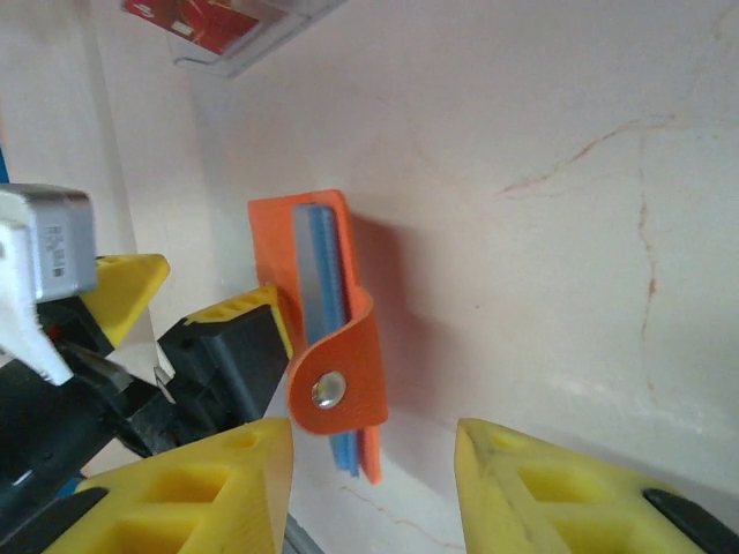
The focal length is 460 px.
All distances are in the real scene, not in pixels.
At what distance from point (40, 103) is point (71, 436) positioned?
23.53 inches

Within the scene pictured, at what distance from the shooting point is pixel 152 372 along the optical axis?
712mm

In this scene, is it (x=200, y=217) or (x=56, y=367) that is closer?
(x=56, y=367)

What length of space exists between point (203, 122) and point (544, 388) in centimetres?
28.3

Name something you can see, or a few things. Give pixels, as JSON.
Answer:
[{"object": "clear sheet", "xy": [271, 35]}]

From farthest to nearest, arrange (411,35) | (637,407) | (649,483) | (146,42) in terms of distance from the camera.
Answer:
(146,42) → (411,35) → (637,407) → (649,483)

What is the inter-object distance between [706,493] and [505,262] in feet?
0.226

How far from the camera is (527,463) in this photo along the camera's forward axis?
7.2 centimetres

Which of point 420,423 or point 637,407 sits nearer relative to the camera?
point 637,407

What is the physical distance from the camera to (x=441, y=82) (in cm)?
13.5

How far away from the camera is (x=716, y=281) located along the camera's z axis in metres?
0.088

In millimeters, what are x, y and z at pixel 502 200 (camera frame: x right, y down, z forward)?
(38, -21, 126)

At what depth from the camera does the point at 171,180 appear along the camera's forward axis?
41.3cm

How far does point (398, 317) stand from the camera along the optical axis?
174 mm

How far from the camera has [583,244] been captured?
10.9 cm

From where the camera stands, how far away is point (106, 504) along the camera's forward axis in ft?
0.199

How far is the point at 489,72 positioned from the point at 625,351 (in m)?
0.079

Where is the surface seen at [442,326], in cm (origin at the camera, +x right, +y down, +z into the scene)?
(2.6, 1.7, 15.5)
